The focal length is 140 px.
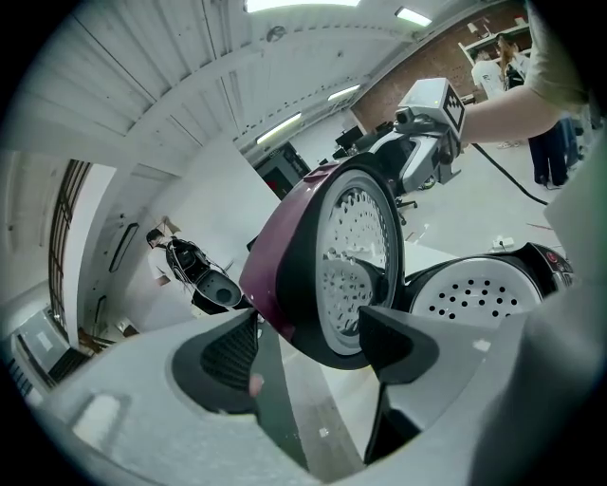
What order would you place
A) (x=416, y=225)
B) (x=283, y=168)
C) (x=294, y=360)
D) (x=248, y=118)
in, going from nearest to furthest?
(x=294, y=360) < (x=416, y=225) < (x=248, y=118) < (x=283, y=168)

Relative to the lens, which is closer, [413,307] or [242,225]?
[413,307]

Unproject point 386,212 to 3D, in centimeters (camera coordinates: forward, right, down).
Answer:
(21.6, 13.3, -4.4)

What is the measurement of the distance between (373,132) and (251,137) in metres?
2.488

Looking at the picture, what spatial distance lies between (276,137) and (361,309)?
4.665 meters

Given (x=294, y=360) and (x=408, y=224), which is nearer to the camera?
(x=294, y=360)

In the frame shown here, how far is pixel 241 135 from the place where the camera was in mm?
2557

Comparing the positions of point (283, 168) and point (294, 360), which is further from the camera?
point (283, 168)

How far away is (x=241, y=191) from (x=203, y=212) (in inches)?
29.03

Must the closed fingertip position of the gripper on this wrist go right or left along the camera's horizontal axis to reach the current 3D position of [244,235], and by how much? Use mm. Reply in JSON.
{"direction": "left", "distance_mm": 1080}

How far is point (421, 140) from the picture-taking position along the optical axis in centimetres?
13.8

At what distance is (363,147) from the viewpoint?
8.117 ft

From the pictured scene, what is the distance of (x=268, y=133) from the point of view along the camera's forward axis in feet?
8.059

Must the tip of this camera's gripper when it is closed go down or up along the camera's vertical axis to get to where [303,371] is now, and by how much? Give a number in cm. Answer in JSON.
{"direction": "down", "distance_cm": 92.5}

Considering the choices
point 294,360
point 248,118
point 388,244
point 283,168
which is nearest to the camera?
point 388,244

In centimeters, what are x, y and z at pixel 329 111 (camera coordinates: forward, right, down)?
(400.3, 83.1, -446.6)

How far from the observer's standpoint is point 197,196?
6.574 feet

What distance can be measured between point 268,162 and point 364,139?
10.693ft

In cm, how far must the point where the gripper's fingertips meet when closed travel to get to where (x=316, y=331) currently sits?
2.4

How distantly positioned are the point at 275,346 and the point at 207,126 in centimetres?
306.0

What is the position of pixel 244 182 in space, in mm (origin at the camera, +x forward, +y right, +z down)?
(2230, -1048, -951)

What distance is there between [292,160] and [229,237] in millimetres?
3717

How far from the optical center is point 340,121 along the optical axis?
451.1cm

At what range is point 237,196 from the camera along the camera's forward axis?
2.228m

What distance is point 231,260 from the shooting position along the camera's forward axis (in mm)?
2132

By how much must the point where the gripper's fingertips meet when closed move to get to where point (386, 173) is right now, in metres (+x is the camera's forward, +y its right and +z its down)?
(0.118, 0.140, -0.173)

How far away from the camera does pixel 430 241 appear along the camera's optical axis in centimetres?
126.4
